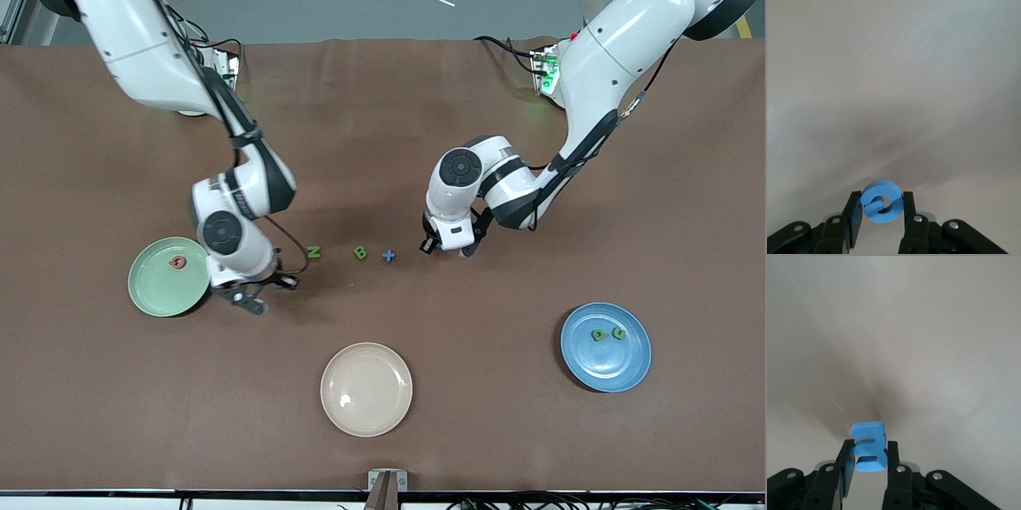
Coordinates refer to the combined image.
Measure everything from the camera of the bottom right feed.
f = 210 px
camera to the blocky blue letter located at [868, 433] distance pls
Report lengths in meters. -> Maybe 0.142 meters.
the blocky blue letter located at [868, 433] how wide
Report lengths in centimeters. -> Around 2.3 centimeters, I'd say.
